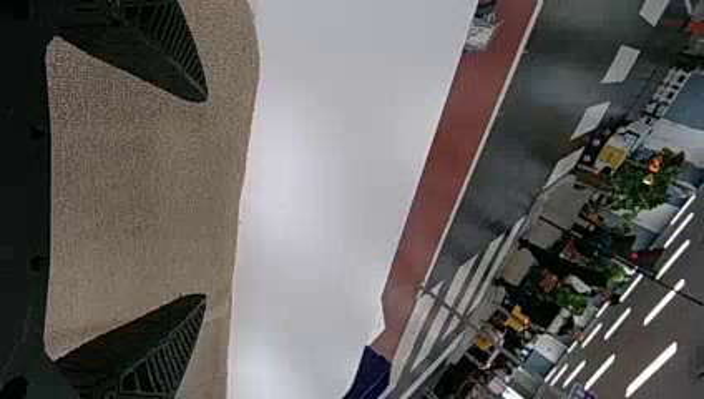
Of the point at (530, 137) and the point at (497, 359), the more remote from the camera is the point at (497, 359).
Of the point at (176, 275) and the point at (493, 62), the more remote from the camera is the point at (493, 62).
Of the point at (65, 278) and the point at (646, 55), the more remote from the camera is the point at (646, 55).
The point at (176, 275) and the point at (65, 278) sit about 0.08 meters from each other.
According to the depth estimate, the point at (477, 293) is 6.05 meters from the camera.
